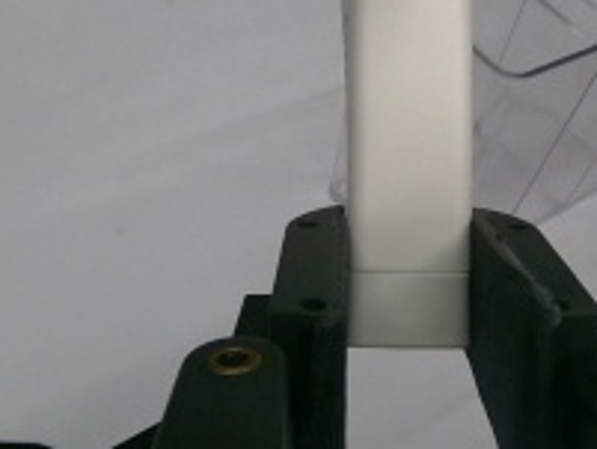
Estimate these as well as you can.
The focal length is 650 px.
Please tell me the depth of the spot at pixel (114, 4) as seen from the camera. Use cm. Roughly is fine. 32
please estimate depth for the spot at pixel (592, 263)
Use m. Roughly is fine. 0.25
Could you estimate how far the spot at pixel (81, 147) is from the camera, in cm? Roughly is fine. 26
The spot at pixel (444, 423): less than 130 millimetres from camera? no
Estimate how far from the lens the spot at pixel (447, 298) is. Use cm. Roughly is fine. 9
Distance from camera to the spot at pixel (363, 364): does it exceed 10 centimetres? yes
